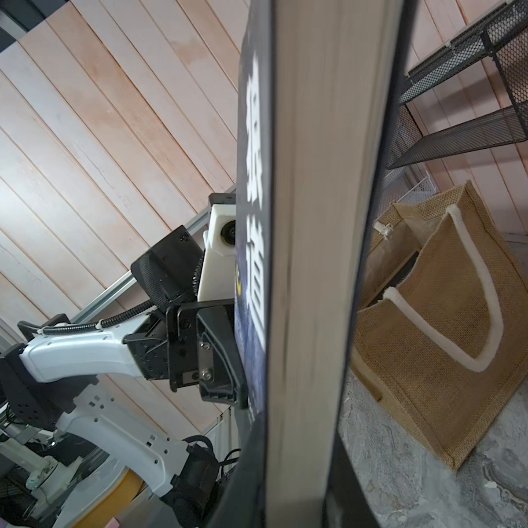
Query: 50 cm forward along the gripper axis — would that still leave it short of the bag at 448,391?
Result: no
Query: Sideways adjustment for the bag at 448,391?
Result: right 19.1 cm
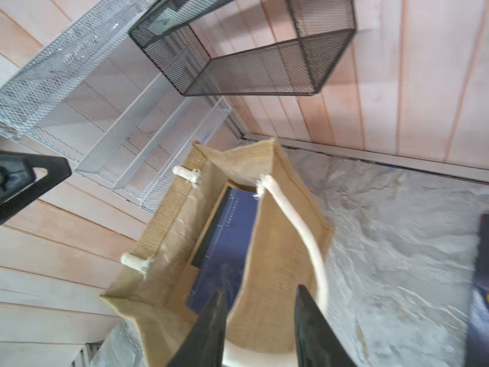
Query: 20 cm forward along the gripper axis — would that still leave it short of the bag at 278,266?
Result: no
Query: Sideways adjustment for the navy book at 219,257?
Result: left 6.6 cm
